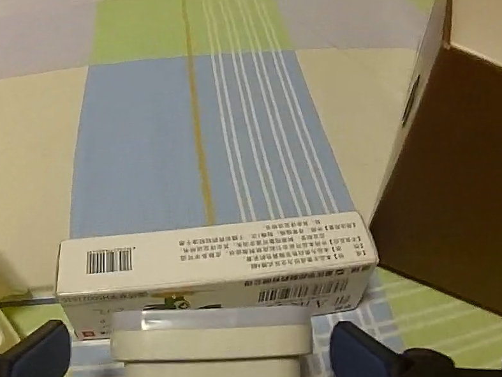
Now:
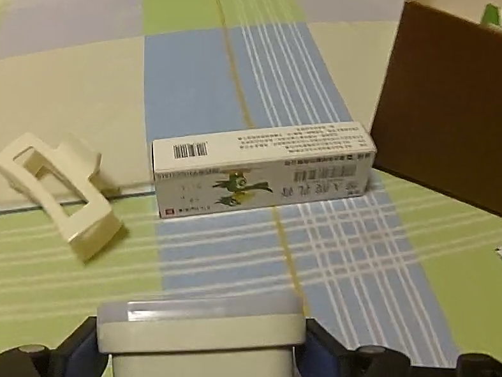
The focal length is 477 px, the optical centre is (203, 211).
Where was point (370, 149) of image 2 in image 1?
[370, 259]
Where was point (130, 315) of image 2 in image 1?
moved
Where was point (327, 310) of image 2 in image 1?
out of view
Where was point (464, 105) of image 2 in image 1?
out of view
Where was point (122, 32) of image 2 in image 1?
[63, 62]
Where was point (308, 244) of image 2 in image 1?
out of view
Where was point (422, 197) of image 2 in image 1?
[435, 306]
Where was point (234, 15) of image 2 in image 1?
[203, 38]
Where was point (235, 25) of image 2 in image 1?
[203, 53]
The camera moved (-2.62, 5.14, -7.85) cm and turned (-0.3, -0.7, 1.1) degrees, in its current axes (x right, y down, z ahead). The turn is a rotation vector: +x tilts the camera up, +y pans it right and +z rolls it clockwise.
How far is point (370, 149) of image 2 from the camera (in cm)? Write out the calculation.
In image 1: (370, 259)
Lens distortion: too large to triangulate
Depth ≈ 25.6 cm
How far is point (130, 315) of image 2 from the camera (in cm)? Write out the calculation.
In image 1: it moved, so can't triangulate
Depth ≈ 12.9 cm
